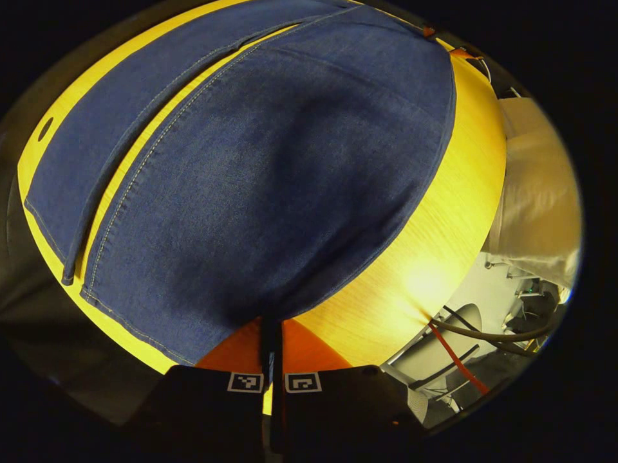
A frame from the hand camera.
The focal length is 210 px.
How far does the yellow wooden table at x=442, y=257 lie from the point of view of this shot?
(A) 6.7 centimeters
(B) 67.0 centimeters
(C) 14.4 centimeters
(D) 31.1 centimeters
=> C
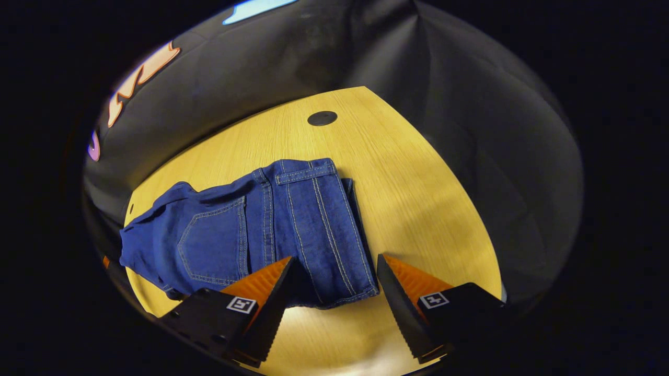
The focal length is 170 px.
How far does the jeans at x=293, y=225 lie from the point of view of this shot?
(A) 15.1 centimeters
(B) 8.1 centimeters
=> A
